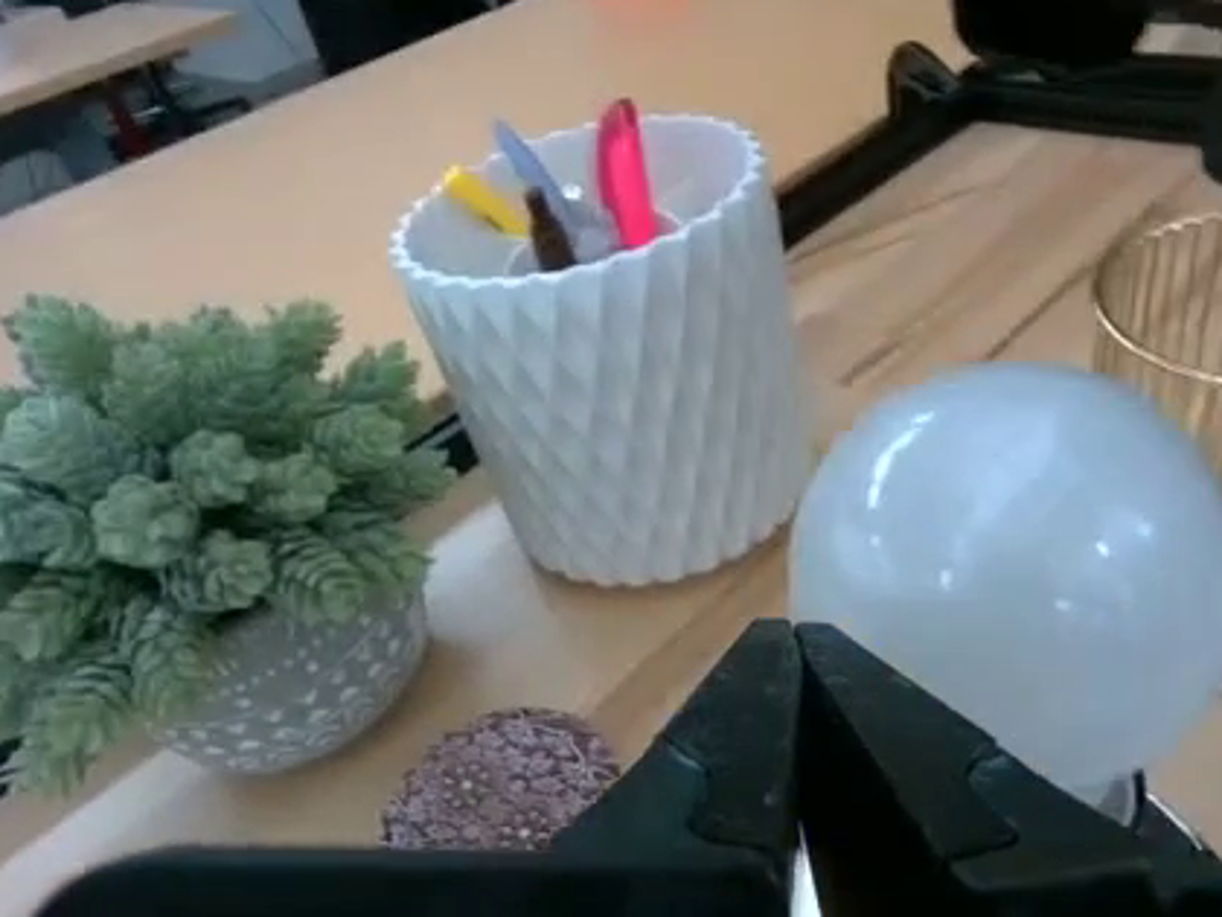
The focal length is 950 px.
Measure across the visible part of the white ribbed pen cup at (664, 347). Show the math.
Real span ≈ 10.8 cm
Edge pixels: (465, 419), (790, 302)
Span in pixels = √((790 - 465)² + (419 - 302)²) = 345 px
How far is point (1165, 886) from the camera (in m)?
0.034
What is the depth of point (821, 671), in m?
0.088
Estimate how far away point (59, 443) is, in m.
0.213
